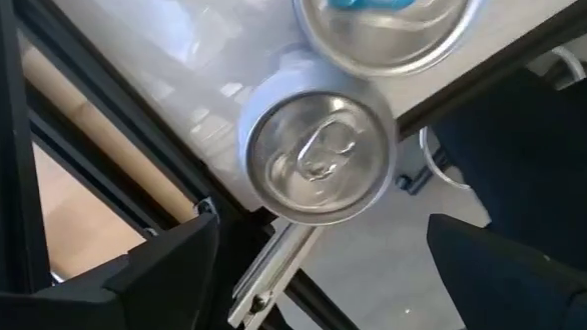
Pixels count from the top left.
The spot at (194, 77) has a depth from the camera of 23cm.
A string stretched from the spot at (585, 28) to the spot at (194, 77) would measure 27cm.
Taking the spot at (501, 286) as the reference, the spot at (427, 97) is farther away by 16cm.
